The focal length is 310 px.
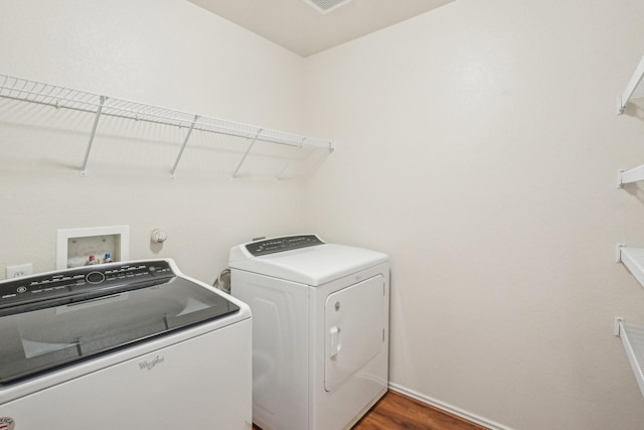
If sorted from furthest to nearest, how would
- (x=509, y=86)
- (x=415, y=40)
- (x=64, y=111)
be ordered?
(x=415, y=40) → (x=509, y=86) → (x=64, y=111)

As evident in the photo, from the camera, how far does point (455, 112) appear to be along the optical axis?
1.93 meters

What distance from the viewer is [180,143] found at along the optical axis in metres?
1.89

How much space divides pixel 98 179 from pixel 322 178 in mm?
1529

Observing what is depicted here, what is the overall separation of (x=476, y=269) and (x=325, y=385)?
1.10 m

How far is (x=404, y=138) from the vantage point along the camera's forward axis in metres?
2.14

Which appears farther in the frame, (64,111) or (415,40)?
(415,40)

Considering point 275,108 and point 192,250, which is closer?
point 192,250

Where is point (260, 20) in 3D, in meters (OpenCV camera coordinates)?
(-0.42, -1.31, 2.10)

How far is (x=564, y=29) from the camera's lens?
1.59 metres

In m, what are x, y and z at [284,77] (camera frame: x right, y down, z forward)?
(-0.31, -1.12, 2.53)

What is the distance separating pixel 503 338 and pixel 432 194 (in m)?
0.94

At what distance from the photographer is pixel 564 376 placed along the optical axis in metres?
1.63

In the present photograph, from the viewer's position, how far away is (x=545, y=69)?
164 cm

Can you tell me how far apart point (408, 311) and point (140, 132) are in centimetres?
200

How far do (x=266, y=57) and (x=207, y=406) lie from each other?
88.8 inches

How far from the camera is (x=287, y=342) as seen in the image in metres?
1.68

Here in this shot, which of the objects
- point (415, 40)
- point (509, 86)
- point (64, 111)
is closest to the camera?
point (64, 111)

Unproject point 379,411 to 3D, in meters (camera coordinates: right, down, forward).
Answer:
(0.38, 1.28, 2.03)

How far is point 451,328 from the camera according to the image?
1.98 m

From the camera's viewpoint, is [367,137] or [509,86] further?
[367,137]

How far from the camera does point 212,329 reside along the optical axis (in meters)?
1.15

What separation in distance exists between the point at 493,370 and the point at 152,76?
8.51 feet
